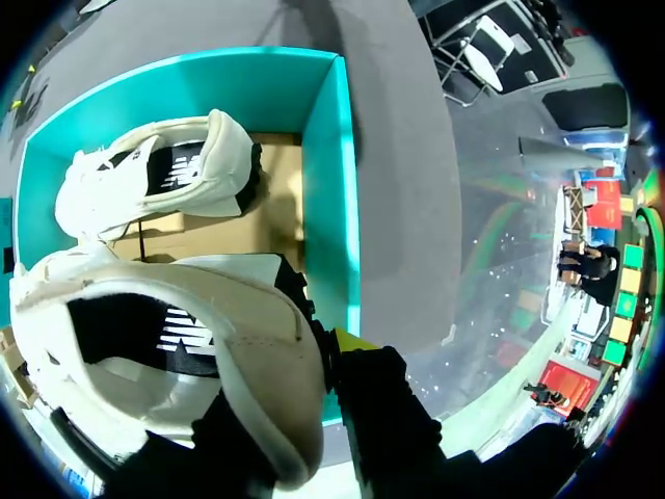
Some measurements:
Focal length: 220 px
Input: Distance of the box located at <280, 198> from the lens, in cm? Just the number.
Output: 24.8
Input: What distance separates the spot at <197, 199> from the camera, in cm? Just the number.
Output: 15.4
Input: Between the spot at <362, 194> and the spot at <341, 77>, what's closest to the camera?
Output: spot at <341, 77>
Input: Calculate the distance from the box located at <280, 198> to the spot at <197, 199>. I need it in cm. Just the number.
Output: 10.8
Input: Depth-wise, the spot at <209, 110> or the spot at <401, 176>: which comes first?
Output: spot at <209, 110>
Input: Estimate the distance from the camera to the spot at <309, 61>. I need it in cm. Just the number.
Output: 11.7
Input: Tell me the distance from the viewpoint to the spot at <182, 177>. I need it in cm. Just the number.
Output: 17.2
